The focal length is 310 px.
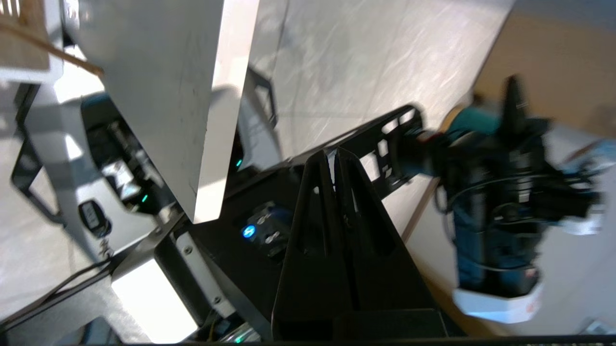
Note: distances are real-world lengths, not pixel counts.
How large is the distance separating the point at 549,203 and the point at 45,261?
4.185 ft

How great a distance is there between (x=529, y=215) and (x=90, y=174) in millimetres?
812

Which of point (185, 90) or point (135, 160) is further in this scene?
point (135, 160)

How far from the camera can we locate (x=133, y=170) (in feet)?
2.525

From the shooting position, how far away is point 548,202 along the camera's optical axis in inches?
16.10

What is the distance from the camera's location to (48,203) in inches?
26.55

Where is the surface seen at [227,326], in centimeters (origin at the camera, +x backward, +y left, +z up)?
(-47.3, 11.9, -22.6)

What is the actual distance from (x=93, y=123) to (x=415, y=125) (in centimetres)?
63.6

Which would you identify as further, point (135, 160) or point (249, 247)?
point (135, 160)

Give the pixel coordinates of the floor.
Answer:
(360,57)

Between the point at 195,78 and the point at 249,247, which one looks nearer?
the point at 195,78

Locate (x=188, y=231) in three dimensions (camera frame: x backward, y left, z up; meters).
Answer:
(-0.401, 0.151, -0.069)

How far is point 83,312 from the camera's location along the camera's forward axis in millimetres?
363

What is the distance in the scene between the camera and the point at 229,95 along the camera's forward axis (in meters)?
0.165

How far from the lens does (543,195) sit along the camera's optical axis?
0.414 metres

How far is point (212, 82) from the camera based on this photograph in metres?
0.157

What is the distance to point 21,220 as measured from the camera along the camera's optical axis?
879mm

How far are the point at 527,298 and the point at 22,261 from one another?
4.172 ft
